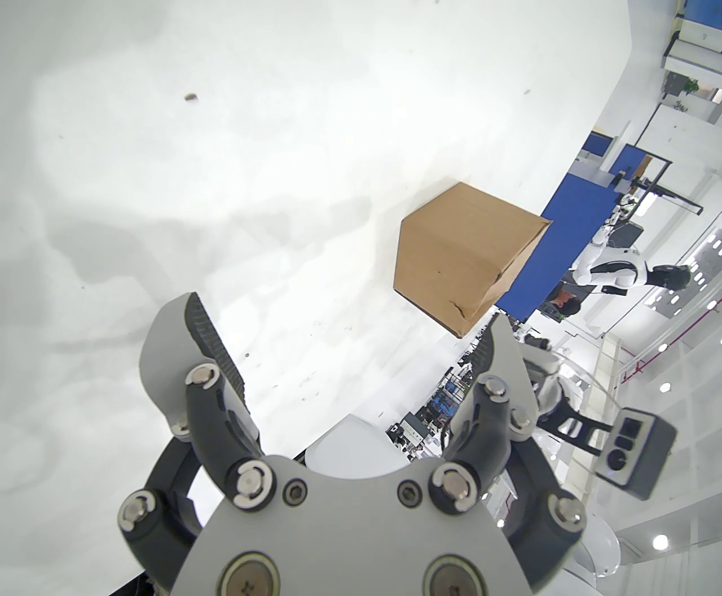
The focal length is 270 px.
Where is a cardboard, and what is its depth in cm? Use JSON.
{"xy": [465, 247], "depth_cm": 18.6}
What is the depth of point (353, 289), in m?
0.22
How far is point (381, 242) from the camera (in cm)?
20.5
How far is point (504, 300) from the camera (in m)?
1.26
